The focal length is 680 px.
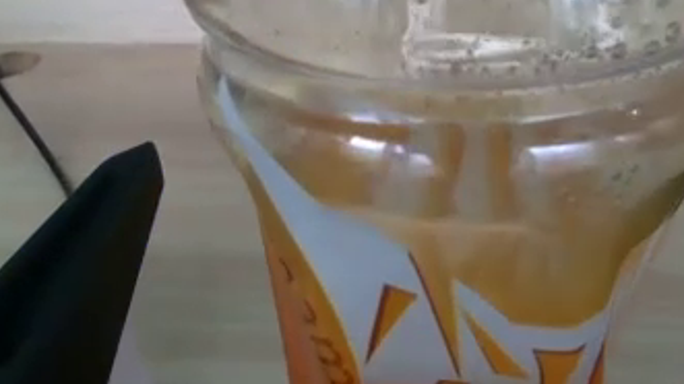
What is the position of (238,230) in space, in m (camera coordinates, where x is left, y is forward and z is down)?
(0.046, 0.310, 0.017)

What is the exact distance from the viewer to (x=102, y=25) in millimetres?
497

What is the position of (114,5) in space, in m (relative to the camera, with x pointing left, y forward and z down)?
(0.159, 0.486, -0.132)

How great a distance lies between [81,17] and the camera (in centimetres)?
49.7

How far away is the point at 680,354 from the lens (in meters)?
0.22

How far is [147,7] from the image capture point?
1.579ft

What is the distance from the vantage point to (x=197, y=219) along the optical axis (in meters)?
0.32

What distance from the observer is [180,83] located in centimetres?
43.7

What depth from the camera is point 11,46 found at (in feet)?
1.69

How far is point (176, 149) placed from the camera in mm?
373

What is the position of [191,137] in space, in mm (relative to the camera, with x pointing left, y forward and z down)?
(83, 382, -30)

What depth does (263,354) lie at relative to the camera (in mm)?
249
